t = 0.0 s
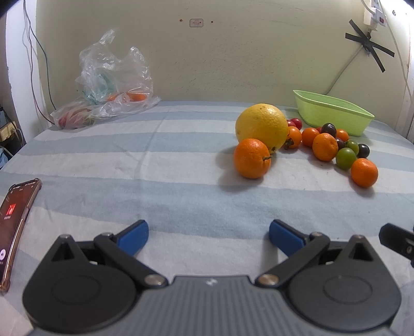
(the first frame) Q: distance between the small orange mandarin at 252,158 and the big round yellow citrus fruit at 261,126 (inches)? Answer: 1.8 inches
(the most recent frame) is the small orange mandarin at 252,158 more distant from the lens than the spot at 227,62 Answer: no
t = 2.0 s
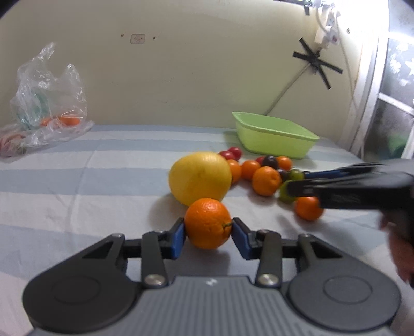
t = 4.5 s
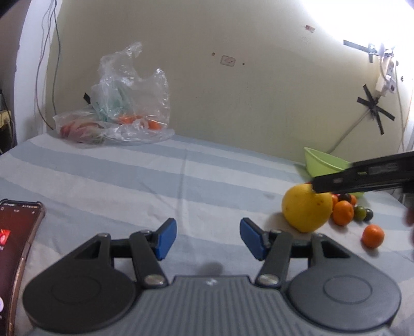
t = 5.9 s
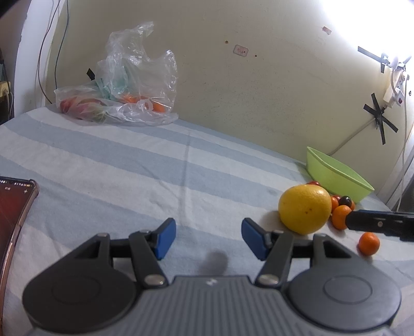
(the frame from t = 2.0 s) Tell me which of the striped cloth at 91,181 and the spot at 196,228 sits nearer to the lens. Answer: the spot at 196,228
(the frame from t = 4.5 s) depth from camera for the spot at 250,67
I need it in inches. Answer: 17.2 inches
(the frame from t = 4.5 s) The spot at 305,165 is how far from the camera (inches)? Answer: 20.6 inches
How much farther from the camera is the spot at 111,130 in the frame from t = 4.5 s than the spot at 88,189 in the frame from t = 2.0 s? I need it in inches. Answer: 4.8 inches
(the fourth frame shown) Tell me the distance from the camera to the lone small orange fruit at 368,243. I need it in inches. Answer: 8.1 inches
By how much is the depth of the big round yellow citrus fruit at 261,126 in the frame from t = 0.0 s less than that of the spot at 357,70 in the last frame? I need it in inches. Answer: 7.3 inches
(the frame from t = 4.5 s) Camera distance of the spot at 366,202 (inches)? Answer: 14.1 inches
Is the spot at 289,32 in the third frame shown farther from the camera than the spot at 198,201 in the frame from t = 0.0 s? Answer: yes
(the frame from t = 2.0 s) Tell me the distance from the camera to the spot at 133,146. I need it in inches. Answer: 13.1 inches
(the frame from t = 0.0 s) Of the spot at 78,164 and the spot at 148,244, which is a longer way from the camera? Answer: the spot at 78,164
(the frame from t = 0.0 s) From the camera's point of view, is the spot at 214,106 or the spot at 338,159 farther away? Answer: the spot at 214,106
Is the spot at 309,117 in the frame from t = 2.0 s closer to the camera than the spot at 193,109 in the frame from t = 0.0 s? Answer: no
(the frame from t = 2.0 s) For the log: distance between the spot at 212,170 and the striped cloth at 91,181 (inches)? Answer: 6.7 inches
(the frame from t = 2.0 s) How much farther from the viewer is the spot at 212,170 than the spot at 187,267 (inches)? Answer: 1.5 inches
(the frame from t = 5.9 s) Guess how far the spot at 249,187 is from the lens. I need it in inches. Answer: 11.0 inches
